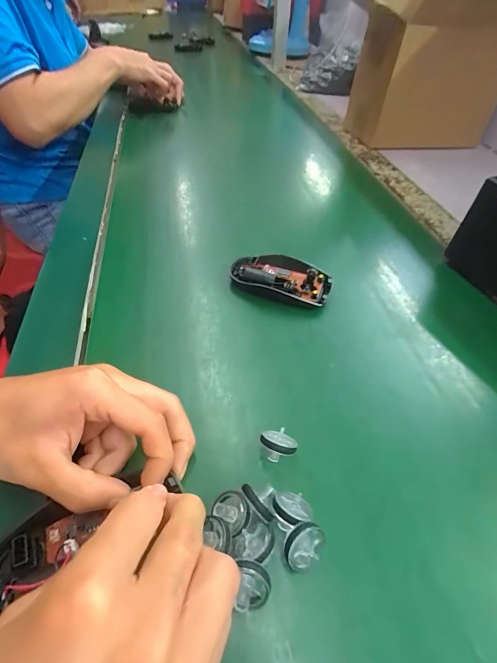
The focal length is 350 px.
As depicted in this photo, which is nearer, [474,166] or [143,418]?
[143,418]

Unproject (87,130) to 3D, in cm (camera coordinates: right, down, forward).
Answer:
(-35.9, -44.5, 79.1)

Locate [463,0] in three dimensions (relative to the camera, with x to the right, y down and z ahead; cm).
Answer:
(31.7, -48.6, 52.7)

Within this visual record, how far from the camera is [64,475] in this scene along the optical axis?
0.585 ft

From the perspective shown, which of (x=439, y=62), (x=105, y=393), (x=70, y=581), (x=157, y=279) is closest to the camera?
(x=70, y=581)

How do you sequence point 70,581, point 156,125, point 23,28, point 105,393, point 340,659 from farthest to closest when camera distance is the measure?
point 156,125 > point 23,28 > point 340,659 > point 105,393 > point 70,581

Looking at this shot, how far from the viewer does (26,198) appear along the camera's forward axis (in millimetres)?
766

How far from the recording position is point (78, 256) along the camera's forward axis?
422mm

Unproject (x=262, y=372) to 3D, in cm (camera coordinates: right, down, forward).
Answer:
(4.5, 13.3, 108.5)

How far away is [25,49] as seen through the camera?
0.569 m

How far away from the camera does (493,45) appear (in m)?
0.638

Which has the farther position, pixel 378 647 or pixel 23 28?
pixel 23 28

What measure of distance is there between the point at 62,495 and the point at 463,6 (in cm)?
79.7

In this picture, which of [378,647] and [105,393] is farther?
[378,647]

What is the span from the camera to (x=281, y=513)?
0.619 feet

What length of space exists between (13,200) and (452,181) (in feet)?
2.993

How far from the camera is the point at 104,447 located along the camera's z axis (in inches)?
8.51

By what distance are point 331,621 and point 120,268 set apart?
0.891 meters

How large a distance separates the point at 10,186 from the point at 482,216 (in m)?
0.863

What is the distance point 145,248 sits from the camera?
0.911 metres

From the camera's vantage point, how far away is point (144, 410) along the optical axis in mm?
197

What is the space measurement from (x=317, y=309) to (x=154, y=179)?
599 millimetres

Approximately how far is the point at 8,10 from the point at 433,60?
71.1cm
